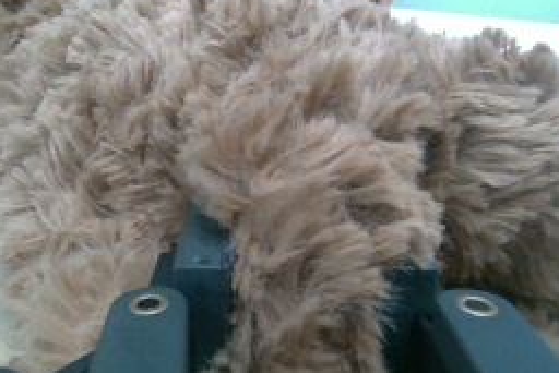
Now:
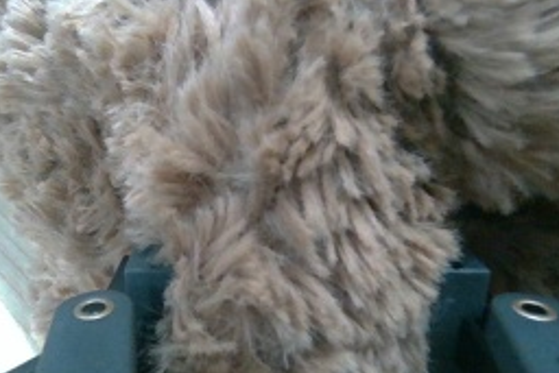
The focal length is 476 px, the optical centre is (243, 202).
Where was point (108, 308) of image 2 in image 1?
on the gripper
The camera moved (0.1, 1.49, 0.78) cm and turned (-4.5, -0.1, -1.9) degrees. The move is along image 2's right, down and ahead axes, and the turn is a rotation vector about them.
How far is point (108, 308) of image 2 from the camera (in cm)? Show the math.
Match in image 1: it moves with the camera, so can't triangulate
Depth ≈ 7.1 cm
